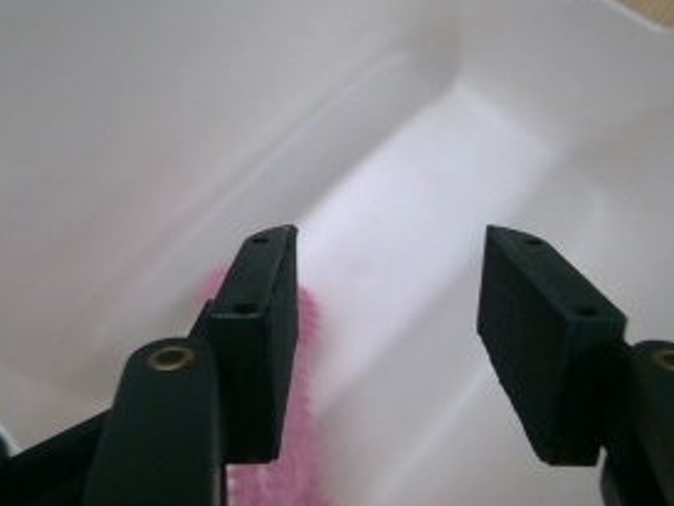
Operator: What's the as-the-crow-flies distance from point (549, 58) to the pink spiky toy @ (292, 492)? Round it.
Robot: 0.22 m.
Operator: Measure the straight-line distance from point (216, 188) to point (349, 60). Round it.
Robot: 0.10 m.
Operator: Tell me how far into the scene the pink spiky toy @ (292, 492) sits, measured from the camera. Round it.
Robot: 0.22 m.
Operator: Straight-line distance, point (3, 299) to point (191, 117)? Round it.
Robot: 0.10 m.
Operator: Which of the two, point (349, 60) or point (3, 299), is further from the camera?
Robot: Point (349, 60).
